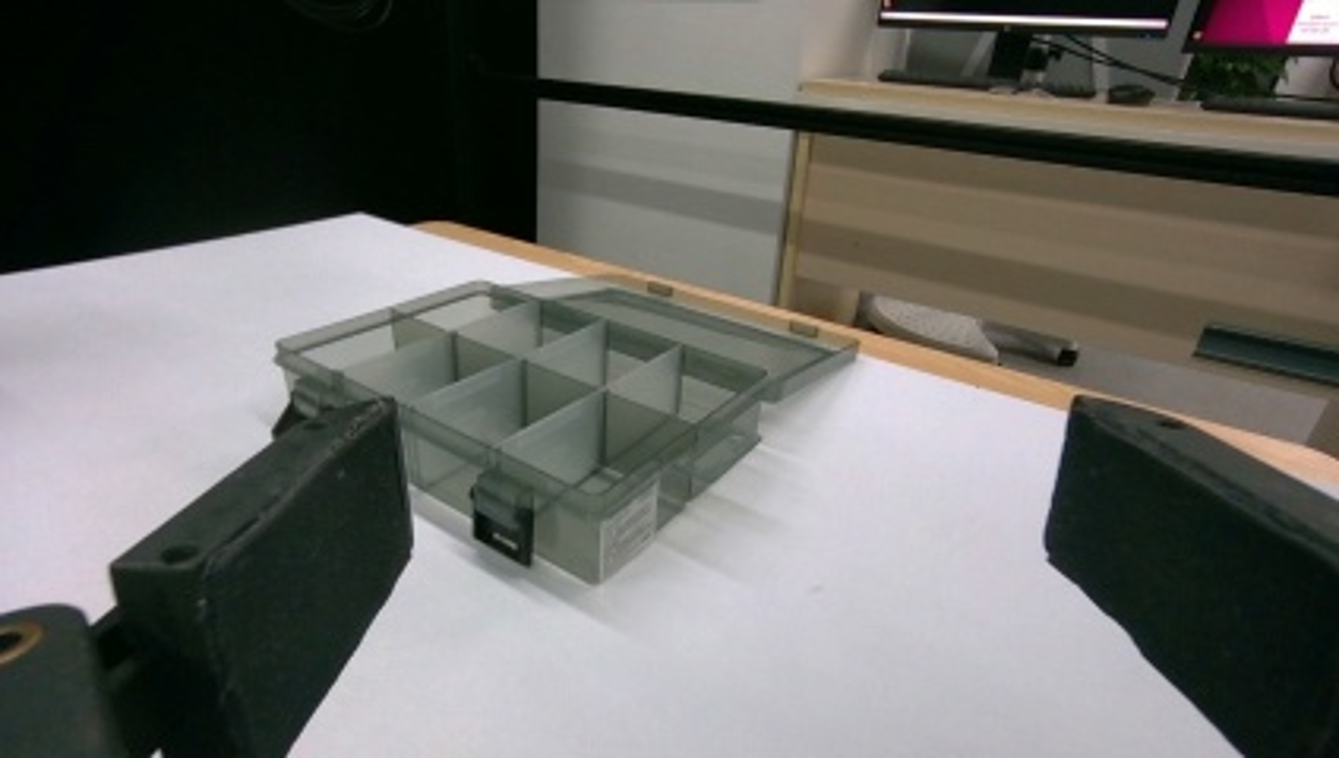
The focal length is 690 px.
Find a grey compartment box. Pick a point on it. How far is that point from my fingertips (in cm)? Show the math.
Where the fingertips would meet: pixel (722, 418), depth ≈ 11.2 cm
Grey compartment box: pixel (579, 390), depth ≈ 30.0 cm
Forward = object depth − fingertip depth = 30.0 − 11.2 = 18.8 cm
Right of the fingertips ≈ -4.8 cm
Down from the fingertips ≈ -0.1 cm
Straight-line distance = √(forward² + right² + down²) = √(18.8² + (-4.8)² + (-0.1)²) = 19.4 cm
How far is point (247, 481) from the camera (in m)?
0.068
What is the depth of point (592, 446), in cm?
29.7
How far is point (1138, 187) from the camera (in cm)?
109.4
